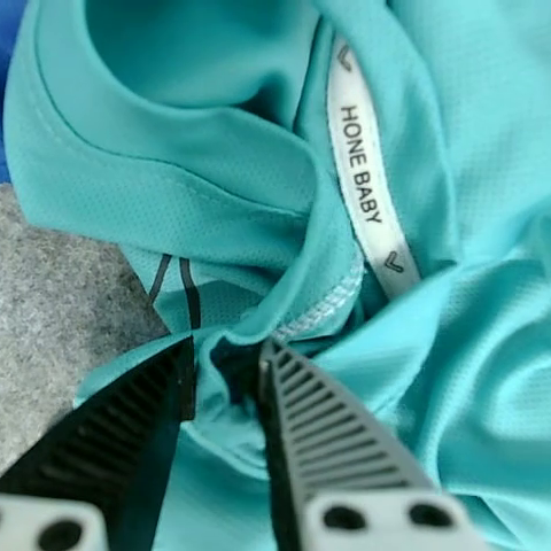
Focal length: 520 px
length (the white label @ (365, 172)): 6.0 centimetres.
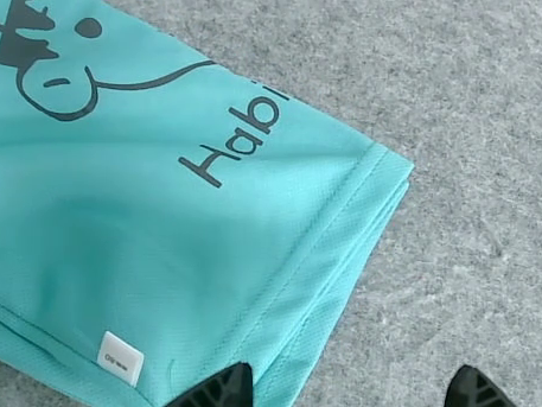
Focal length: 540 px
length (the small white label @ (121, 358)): 1.6 centimetres.
